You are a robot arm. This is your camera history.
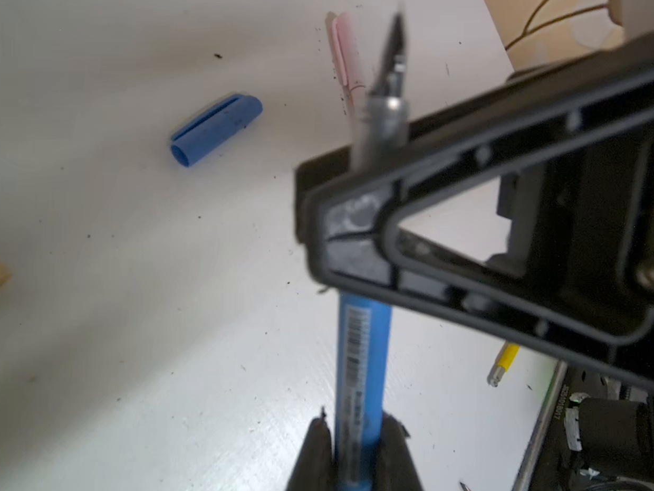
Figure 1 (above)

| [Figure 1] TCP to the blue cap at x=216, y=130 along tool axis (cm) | 13.0 |
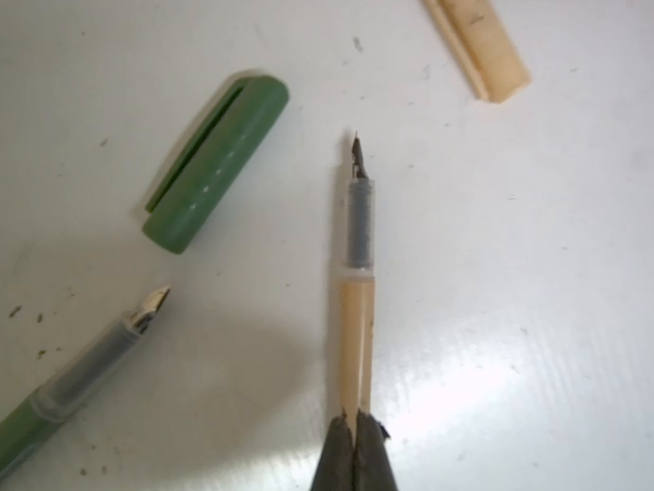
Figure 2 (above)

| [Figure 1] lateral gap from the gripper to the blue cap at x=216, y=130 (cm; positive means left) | 7.1 |
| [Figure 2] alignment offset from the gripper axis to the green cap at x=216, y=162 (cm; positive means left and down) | [3.9, -5.9] |
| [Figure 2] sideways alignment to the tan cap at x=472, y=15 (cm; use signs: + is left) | -4.2 |
